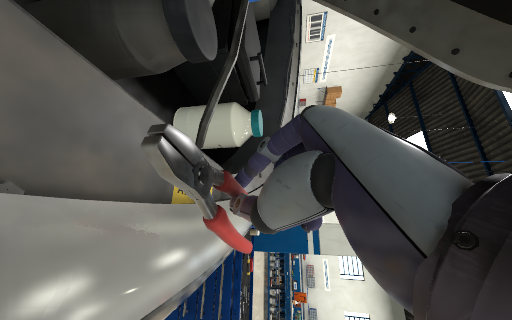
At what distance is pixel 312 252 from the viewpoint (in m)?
1.901

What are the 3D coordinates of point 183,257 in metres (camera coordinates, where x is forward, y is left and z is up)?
(0.199, 0.076, -0.102)

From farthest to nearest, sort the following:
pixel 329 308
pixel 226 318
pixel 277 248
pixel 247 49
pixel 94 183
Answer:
pixel 329 308 → pixel 277 248 → pixel 226 318 → pixel 247 49 → pixel 94 183

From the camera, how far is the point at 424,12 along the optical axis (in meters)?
0.692

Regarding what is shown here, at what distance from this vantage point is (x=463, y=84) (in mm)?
5862

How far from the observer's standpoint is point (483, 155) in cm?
534.4

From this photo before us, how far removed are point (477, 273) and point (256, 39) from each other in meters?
0.699

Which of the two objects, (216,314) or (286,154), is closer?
(286,154)

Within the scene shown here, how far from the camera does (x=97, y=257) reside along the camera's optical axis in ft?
0.373

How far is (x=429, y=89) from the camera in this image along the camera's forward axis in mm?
7123

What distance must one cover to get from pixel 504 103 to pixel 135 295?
7.440 m

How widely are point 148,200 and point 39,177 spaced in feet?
0.263

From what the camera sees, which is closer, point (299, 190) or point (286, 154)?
point (299, 190)

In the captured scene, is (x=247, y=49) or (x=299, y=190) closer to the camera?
(x=299, y=190)

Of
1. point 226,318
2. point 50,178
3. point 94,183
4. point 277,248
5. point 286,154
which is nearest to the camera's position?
point 50,178

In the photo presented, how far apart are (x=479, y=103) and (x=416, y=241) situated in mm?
8325

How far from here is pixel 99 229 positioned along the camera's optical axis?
117mm

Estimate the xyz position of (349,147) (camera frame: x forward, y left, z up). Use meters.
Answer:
(0.074, -0.037, 0.005)

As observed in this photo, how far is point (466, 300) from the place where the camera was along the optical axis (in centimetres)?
3.5

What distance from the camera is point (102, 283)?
0.116 meters

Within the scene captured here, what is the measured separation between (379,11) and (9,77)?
108.6cm

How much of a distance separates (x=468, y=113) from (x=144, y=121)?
28.767 feet

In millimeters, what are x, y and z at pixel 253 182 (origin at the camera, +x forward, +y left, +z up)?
(474, 6, -56)
